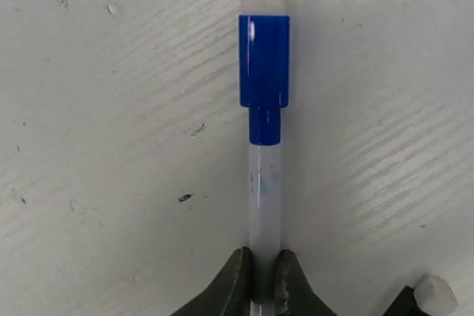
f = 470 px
A gripper closing on the blue cap seen at (265, 35) needs an opening of about 1.2 centimeters.
At its longest, the blue cap seen at (265, 35) measures roughly 3.3 centimeters.
